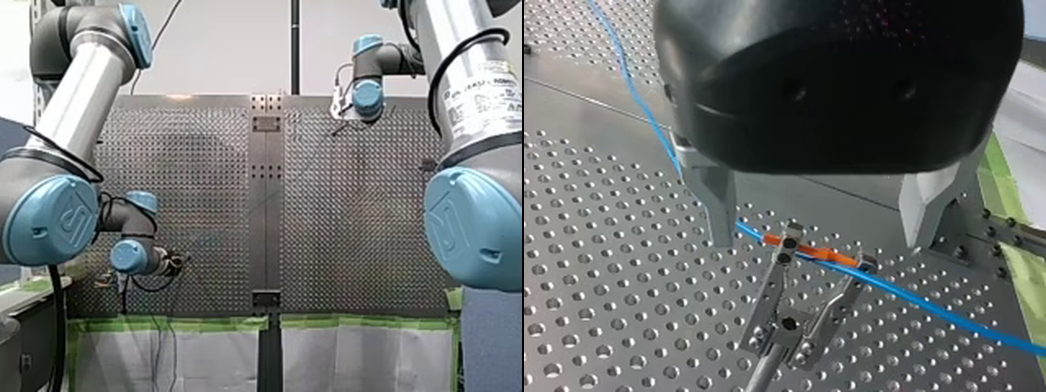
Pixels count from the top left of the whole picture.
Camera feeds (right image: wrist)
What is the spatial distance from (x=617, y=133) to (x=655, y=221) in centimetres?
11.3

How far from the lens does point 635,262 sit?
1.122ft

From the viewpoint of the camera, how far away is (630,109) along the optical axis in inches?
18.71

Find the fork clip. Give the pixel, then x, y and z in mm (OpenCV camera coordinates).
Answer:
(774,289), at (-4, 32, 170)

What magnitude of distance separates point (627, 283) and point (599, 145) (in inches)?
5.85

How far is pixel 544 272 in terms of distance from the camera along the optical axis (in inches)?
12.40

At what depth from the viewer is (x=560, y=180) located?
1.235 ft

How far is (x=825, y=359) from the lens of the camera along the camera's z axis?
0.33 m

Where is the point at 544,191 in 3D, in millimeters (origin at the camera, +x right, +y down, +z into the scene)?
(-175, -3, 363)

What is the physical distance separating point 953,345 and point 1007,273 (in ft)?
0.41

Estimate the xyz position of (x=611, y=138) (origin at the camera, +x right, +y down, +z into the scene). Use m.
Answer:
(-0.151, -0.050, 0.435)

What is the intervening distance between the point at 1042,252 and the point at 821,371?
0.32 metres

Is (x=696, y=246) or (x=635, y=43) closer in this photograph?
(x=696, y=246)

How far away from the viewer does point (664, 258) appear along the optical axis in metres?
0.35

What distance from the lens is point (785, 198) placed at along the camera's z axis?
0.45 meters

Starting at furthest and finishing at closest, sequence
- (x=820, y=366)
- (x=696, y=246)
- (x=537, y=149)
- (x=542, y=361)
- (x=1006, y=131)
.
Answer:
(x=1006, y=131) > (x=537, y=149) > (x=696, y=246) > (x=820, y=366) > (x=542, y=361)

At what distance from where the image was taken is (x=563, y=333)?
28.4 cm

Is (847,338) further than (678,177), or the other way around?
(678,177)
